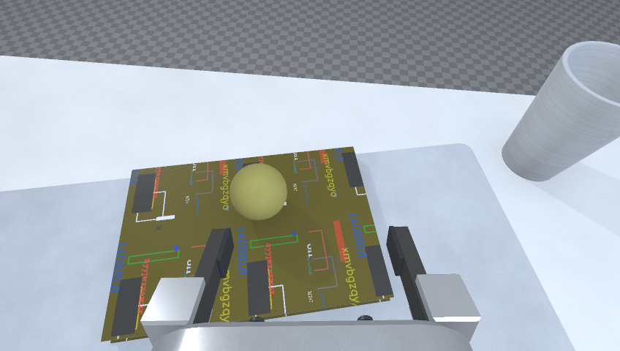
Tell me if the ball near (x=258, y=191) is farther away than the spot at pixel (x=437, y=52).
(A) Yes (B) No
(B) No
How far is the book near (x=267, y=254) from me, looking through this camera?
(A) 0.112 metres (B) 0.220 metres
(B) 0.220 metres
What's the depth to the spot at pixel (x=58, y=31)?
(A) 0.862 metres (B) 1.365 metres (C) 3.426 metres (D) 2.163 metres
(B) 1.365 metres
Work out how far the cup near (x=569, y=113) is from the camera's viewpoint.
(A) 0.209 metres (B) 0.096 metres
(A) 0.209 metres
